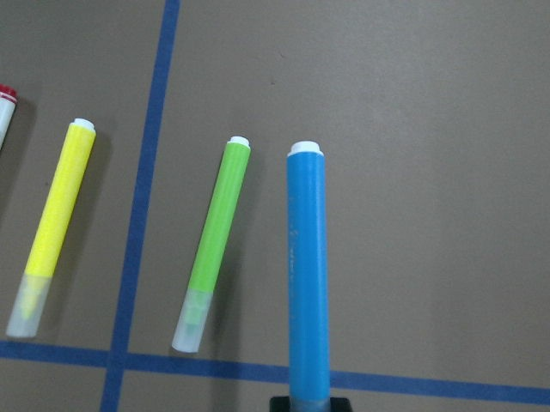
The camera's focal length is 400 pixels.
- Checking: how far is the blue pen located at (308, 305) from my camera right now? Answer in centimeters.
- About 14.7cm.
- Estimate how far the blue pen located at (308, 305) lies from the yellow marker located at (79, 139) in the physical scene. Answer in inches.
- Approximately 7.6in.
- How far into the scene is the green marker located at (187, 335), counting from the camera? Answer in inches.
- Looks like 9.7in.
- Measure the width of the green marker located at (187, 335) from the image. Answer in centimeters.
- Just about 1.6cm.
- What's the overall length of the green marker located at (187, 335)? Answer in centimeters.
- Roughly 14.1cm.
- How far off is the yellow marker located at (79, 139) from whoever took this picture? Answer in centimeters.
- It's about 25.5cm away.
